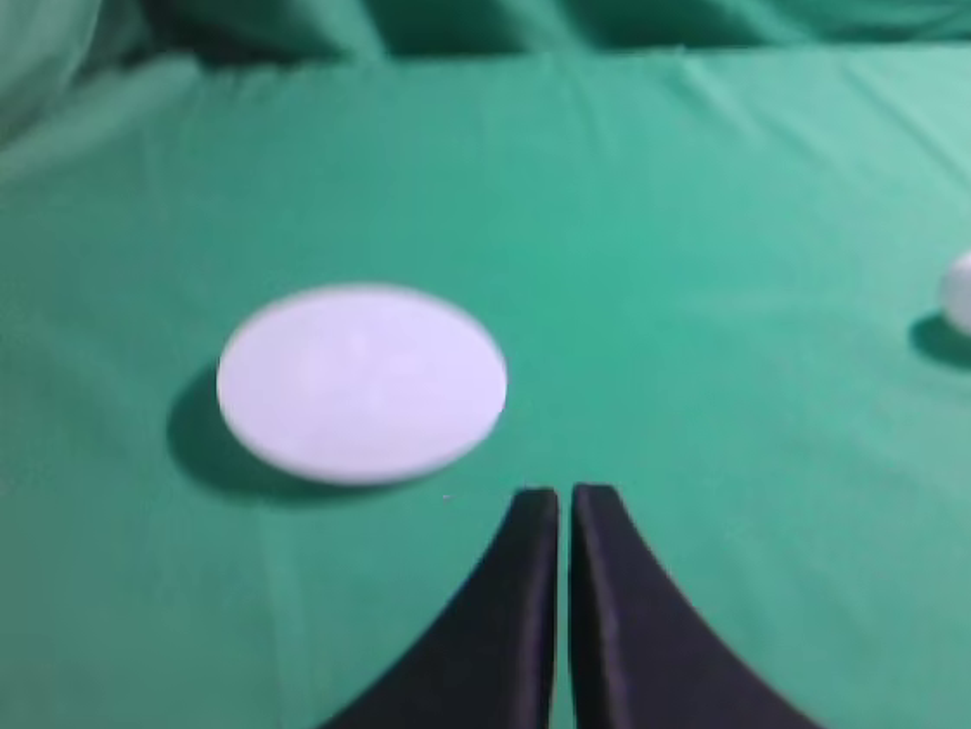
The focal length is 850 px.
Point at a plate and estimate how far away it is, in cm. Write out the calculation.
Location: (364, 383)
Opposite edges: (217, 384), (506, 384)
Apparent size = 506 − 217 = 289 px
Actual size ≈ 11.8 cm
Distance = focal length × actual size / apparent size = 850 × 11.8 / 289 = 34.7 cm
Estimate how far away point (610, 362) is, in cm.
38.7
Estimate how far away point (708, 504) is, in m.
0.320
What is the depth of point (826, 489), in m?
0.326
